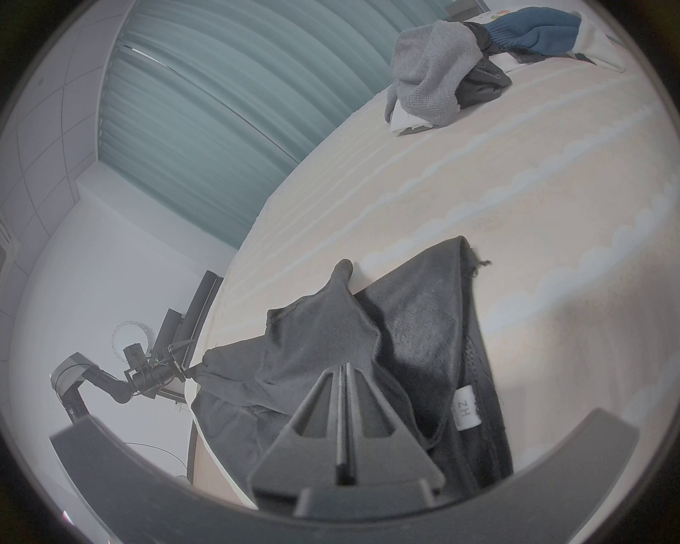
[INFO] estimated depth of pixel <367, 258>: 17.0 centimeters
[INFO] 3D distance between pixel <249, 336> and pixel <356, 148>: 46.1 centimeters
[INFO] pixel <452, 176> z distance from camera: 14.0 centimeters
